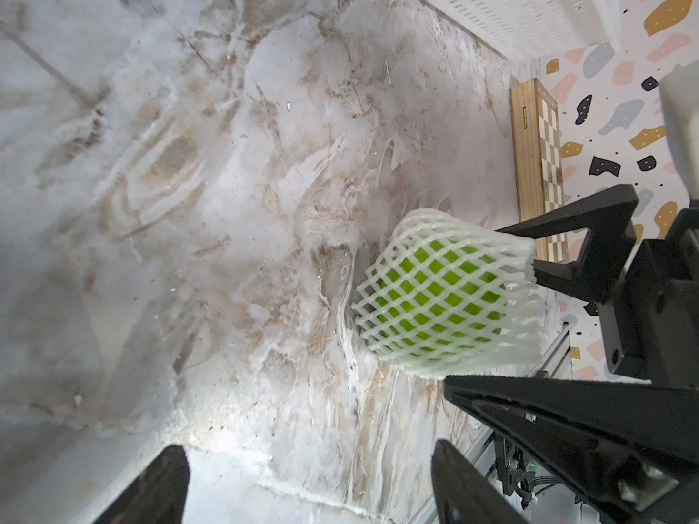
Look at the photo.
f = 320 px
How far is the netted fruit at (438, 297) to the spot at (170, 55)?
It comes to 6.2 inches.
How much distance separates the camera from the netted fruit at (438, 297)?
6.7 inches, roughly.
The spot at (614, 470) and the spot at (654, 26): which is further from the camera?
I'd go with the spot at (654, 26).
Give an estimate of the distance between the spot at (177, 305) and the spot at (298, 23).
Somewhere around 6.1 inches.
So how far away from us is the spot at (298, 23) in this picture?
I'd estimate 7.0 inches.
how far away is the spot at (38, 321) from the camera in this shot
Close to 3.4 inches.
Camera distance of the spot at (494, 178)?
15.7 inches or so.
